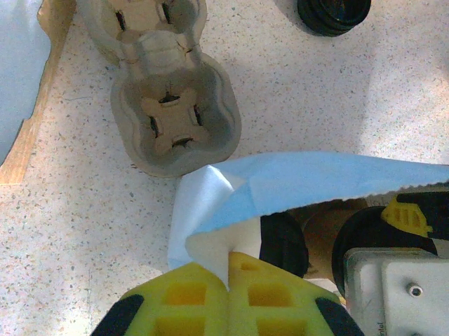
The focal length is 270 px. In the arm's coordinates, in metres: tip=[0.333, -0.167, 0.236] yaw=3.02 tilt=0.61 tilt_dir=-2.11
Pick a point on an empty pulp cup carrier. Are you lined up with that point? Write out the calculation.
Empty pulp cup carrier: pixel (175, 119)
Spot straight below the gripper: (175, 212)
Error right in the image ≈ -0.005 m
Error up in the image ≈ 0.096 m
Image right, in the arm's axes = (cos(yaw), sin(yaw)) = (cos(3.02), sin(3.02)) = (-0.993, 0.121)
Image up, in the arm's axes = (-sin(yaw), cos(yaw)) = (-0.121, -0.993)
Move = error right × image right + error up × image up = -0.005 × (-0.993, 0.121) + 0.096 × (-0.121, -0.993) = (-0.007, -0.096) m
New position = tip + move = (0.333, -0.167) + (-0.007, -0.096) = (0.326, -0.263) m
Length of the move = √((-0.007)² + (-0.096)²) = 0.096 m
Lined up (within 0.02 m)? 0.096 ≥ 0.02, so no
